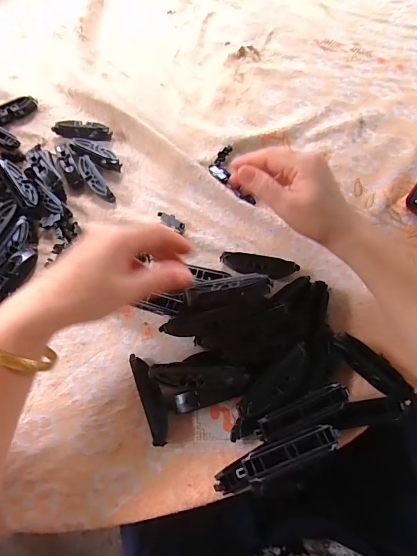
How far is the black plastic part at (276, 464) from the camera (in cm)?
26.2
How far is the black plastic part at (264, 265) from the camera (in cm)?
35.2
